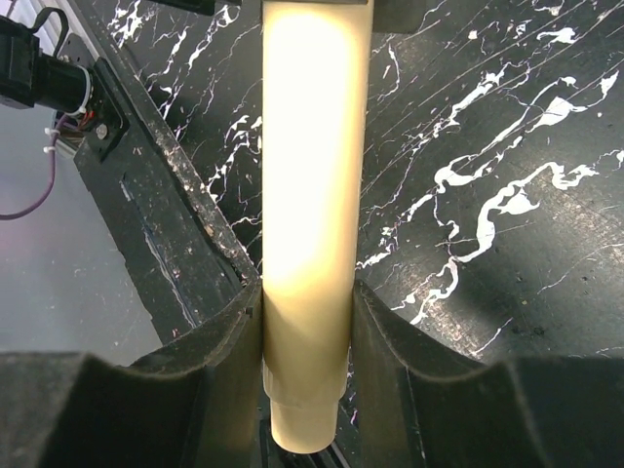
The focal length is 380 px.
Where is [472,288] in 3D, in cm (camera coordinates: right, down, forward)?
(11.0, 3.5, 26.3)

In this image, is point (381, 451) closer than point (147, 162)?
Yes

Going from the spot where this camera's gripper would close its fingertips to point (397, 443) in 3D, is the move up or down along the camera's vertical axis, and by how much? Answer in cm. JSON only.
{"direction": "down", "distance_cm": 1.7}

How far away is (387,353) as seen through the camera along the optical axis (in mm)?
79

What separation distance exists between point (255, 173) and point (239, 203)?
0.111 ft

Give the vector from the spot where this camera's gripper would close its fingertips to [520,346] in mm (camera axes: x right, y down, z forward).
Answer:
(137, 51, 98)

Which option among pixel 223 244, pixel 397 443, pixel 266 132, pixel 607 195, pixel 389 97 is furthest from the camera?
pixel 223 244

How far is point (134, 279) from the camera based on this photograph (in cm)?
44.8

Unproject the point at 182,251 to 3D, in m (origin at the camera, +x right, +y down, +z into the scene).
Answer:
(-0.140, 0.014, 0.413)

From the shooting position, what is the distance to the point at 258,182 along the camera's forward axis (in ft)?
1.181

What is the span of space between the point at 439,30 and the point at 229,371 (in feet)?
0.961

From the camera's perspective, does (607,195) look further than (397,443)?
Yes

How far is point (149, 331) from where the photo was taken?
0.432m

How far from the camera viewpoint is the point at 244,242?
36.7 cm

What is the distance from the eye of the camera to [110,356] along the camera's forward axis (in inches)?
18.41

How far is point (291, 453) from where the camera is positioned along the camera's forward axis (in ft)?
1.080

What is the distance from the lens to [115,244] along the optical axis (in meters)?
0.470

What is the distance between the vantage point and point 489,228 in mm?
258

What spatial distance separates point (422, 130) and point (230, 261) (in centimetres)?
21.7

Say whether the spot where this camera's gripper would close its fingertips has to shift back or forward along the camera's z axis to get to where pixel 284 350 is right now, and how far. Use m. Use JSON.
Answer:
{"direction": "back", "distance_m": 0.023}

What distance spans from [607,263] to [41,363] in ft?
0.908

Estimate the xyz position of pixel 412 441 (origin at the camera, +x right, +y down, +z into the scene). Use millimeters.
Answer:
(16, 33, 62)

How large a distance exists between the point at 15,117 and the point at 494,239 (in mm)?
740

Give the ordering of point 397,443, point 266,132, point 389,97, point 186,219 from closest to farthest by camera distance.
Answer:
point 397,443
point 266,132
point 389,97
point 186,219

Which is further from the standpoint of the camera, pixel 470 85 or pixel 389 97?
pixel 389 97

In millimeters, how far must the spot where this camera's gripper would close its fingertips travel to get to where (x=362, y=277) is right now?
161

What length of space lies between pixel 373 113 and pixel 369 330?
0.243m
